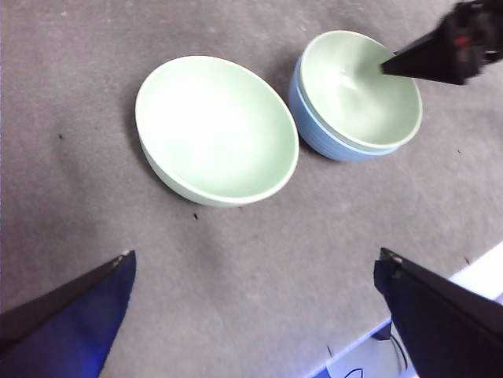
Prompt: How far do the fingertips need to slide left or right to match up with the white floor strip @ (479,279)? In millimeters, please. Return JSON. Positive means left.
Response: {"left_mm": -272}

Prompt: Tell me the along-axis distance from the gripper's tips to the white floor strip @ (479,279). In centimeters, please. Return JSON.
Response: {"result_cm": 26.9}

